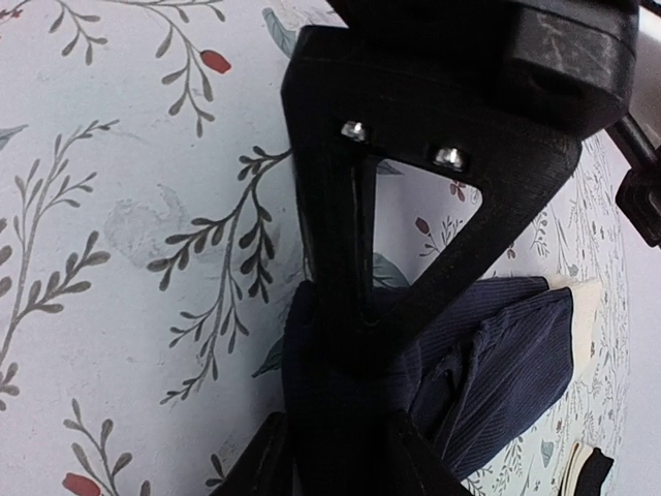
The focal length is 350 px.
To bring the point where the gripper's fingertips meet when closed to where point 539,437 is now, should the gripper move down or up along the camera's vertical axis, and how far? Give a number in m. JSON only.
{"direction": "down", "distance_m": 0.078}

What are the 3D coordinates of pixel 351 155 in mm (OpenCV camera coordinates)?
(5, -21, 81)

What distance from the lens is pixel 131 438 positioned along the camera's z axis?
72 millimetres

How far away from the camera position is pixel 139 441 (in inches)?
2.88

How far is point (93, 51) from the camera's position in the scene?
0.078 meters

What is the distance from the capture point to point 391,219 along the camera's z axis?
132 mm

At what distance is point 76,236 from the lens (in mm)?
73

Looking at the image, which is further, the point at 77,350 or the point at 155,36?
the point at 155,36

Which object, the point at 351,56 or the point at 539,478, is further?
the point at 539,478

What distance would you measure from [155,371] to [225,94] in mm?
84

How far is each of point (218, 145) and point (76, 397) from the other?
0.265 ft

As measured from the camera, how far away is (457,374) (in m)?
0.118

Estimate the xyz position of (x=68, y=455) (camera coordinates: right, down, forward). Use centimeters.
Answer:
(-6.8, 5.4, 6.2)

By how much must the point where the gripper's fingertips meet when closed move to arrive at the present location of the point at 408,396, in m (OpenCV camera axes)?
(0.021, -0.008, 0.001)

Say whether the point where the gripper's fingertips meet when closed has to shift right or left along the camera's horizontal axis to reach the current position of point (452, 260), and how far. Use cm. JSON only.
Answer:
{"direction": "right", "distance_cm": 2.5}

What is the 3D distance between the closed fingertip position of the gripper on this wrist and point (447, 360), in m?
0.049

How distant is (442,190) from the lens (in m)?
0.152

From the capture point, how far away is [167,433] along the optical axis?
7.8 centimetres

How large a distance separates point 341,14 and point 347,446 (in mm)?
110

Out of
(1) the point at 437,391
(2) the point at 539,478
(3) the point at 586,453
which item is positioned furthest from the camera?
(3) the point at 586,453

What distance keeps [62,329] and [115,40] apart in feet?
0.279

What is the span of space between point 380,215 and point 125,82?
9.8 cm

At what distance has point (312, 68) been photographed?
7.0cm

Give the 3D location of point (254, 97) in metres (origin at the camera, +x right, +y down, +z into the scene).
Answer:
(-0.025, -0.048, 0.107)

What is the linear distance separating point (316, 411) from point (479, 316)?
0.086 m

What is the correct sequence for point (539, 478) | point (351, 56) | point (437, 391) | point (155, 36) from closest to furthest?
1. point (351, 56)
2. point (155, 36)
3. point (437, 391)
4. point (539, 478)
